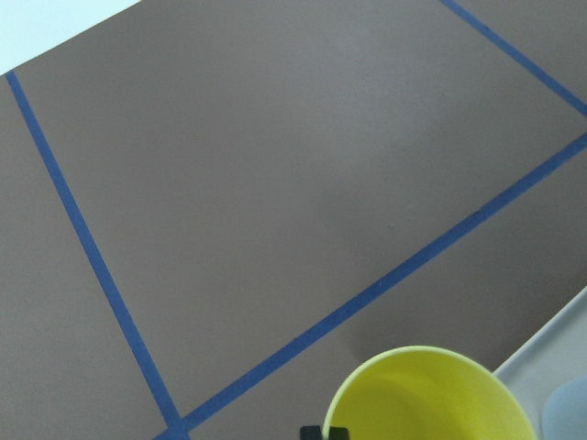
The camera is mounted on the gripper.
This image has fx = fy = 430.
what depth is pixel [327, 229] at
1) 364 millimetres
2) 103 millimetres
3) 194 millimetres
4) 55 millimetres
1
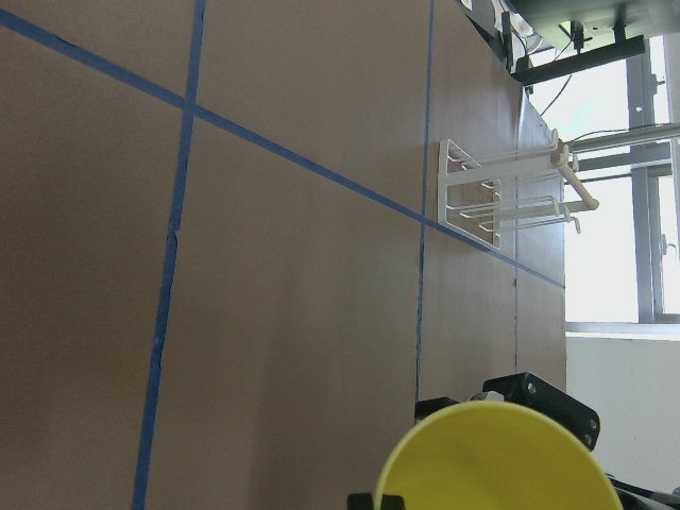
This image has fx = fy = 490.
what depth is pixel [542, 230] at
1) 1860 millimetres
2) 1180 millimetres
2
